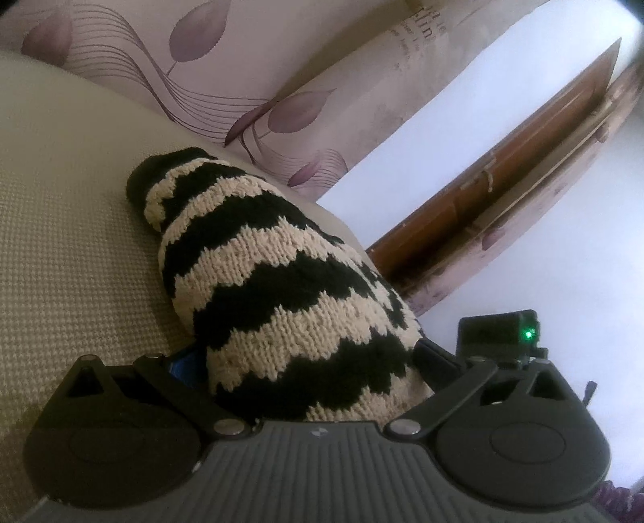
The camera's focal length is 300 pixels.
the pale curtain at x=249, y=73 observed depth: 26.7 centimeters
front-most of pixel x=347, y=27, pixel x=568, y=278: pixel x=347, y=27
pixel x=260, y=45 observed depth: 24.2 centimeters
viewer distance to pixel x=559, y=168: 96.6 centimeters
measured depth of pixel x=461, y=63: 37.6 centimeters
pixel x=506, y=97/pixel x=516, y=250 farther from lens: pixel x=516, y=250
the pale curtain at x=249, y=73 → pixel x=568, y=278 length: 171.6 centimeters
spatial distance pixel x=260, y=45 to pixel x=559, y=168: 138.6 centimeters
